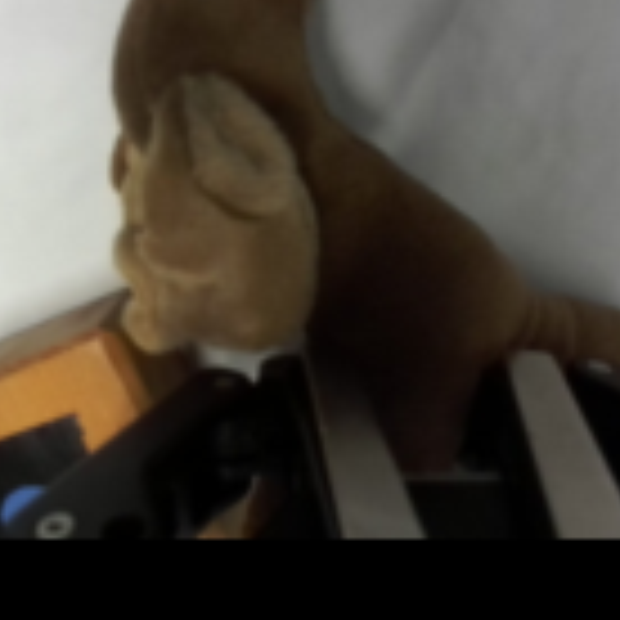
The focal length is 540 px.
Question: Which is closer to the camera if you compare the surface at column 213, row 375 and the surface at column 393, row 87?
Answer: The surface at column 213, row 375

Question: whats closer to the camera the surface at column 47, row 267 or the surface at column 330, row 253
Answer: The surface at column 330, row 253

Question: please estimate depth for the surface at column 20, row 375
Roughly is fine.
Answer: 132 mm

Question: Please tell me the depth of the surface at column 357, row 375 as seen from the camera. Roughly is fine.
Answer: 112 mm

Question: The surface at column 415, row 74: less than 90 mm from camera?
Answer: No

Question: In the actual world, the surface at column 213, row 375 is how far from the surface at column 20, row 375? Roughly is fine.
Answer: 56 mm

